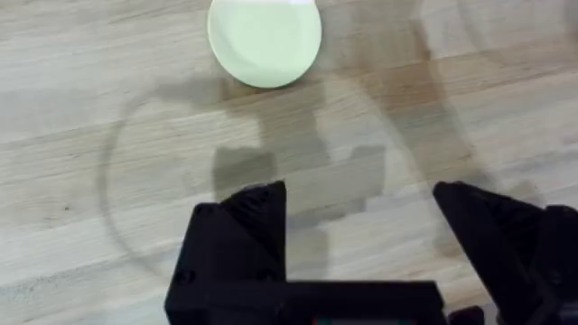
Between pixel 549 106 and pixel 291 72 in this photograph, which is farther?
pixel 549 106

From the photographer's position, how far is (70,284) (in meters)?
0.345

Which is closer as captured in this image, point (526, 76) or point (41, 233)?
point (41, 233)

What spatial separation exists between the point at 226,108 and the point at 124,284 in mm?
219

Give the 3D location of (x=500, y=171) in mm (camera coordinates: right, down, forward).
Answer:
(265, 8, 406)

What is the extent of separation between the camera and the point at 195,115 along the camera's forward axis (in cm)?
34.1

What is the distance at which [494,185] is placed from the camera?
407mm

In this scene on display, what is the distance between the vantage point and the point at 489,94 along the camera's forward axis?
0.389 meters

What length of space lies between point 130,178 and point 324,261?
0.766 feet

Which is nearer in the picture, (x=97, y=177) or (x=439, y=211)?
(x=97, y=177)

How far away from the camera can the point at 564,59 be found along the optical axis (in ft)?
1.303

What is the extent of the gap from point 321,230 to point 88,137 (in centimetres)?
26.5

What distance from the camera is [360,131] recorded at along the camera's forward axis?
371mm

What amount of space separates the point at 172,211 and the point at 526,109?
1.422 feet

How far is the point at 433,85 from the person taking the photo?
1.235ft

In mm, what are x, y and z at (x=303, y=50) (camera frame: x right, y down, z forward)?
(18, -120, 342)

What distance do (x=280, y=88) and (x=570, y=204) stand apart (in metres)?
0.407

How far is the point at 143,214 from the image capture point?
347 millimetres

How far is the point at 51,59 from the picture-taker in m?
0.313

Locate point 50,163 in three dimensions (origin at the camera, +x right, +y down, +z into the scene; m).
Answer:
(-0.234, -0.002, 0.326)
